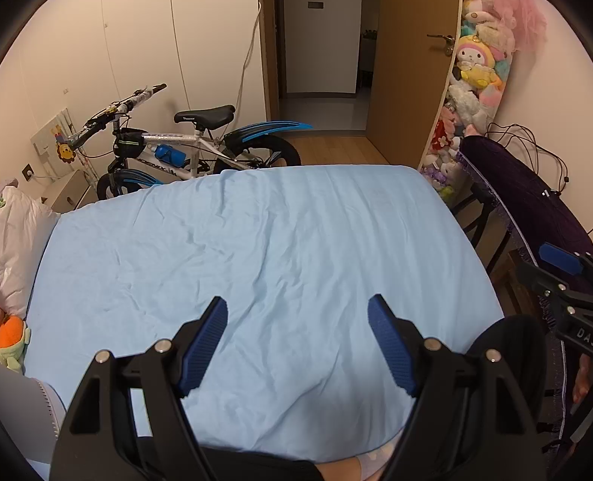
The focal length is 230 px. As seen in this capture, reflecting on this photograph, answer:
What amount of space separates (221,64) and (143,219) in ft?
2.69

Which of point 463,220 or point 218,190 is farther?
point 463,220

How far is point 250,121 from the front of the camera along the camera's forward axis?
1083 mm

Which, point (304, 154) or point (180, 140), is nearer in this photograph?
point (180, 140)

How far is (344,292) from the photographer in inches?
16.01

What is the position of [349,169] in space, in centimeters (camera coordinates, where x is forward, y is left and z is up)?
(64.1, -15.4, 20.8)

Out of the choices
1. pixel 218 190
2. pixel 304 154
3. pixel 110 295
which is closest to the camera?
pixel 110 295

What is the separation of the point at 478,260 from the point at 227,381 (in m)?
0.60

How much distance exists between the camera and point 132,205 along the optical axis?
577mm

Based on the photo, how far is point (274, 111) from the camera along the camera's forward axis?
5.176 ft

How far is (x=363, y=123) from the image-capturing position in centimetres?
200.8

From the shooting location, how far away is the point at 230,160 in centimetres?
92.1

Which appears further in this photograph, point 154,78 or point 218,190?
point 154,78

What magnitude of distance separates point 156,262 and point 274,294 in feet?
0.93

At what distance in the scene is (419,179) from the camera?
0.62 m

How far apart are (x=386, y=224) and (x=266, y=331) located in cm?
34.9

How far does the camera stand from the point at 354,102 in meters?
2.43

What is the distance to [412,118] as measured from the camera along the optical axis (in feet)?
3.54

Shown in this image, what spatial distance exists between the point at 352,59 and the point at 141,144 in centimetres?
261.8

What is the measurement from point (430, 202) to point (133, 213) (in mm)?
854

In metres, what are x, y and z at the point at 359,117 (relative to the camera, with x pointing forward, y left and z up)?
(2.114, -0.663, 1.295)

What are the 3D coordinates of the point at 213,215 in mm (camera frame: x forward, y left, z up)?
(533, 202, 62)

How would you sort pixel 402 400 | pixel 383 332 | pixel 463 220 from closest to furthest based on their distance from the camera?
pixel 383 332, pixel 402 400, pixel 463 220
